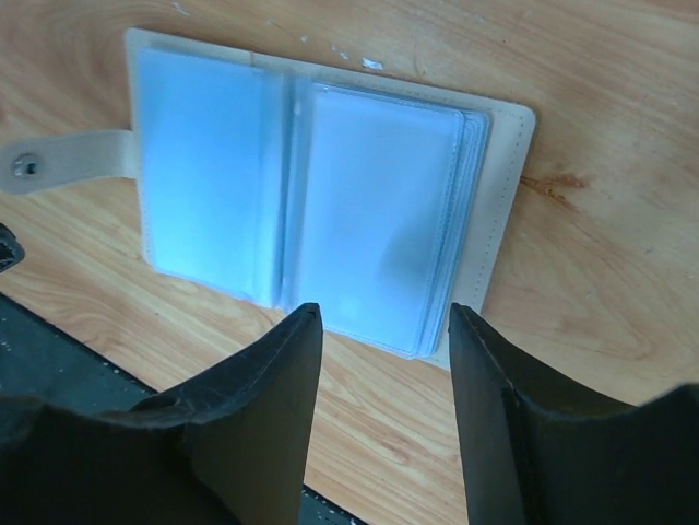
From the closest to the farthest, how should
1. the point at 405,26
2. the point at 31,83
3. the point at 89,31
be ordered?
1. the point at 405,26
2. the point at 89,31
3. the point at 31,83

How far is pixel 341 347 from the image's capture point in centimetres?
21.1

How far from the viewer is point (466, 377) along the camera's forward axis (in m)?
0.110

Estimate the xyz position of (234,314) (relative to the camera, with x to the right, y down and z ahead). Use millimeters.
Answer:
(-54, 25, 229)

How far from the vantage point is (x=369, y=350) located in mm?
205

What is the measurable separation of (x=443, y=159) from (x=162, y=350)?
0.618ft

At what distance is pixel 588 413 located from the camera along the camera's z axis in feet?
0.208

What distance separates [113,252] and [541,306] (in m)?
0.205

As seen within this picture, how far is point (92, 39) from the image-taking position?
200mm

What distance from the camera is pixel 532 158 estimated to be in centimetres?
15.0

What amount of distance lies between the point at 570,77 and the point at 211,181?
13.6 centimetres

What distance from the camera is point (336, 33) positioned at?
0.160m

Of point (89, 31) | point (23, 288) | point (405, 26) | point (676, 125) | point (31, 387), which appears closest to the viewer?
point (676, 125)

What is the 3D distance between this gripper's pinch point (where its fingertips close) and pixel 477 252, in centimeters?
4.8

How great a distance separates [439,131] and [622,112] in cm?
5.5

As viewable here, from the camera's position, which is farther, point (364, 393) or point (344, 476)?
point (344, 476)

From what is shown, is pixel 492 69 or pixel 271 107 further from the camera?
pixel 271 107

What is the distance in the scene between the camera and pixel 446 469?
0.704 ft

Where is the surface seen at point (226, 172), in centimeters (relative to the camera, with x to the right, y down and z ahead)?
(-4.8, -3.5, 18.8)

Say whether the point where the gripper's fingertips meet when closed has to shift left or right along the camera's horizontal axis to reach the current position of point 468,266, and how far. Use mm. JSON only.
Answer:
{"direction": "right", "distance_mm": 38}

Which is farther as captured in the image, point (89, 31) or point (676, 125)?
point (89, 31)

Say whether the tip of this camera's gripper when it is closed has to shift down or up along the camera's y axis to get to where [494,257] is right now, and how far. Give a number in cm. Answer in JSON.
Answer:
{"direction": "up", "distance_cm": 1.9}

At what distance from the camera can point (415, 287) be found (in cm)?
17.5

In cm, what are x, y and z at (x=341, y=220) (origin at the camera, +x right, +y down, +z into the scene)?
(-0.3, -1.6, 17.6)

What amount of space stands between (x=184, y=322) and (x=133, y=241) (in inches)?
1.84

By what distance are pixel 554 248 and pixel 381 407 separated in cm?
10.8

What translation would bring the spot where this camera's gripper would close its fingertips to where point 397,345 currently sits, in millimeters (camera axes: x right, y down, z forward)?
(14, 16, 39)
